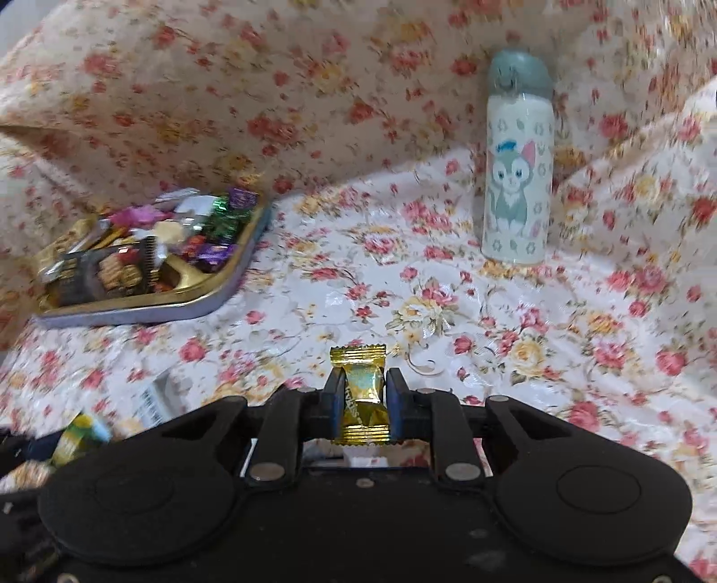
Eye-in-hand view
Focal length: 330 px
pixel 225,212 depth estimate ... 31.0 cm.
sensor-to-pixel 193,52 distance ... 23.0 cm.
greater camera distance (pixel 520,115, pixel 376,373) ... Pixel 520,115.
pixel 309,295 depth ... 27.2 cm.
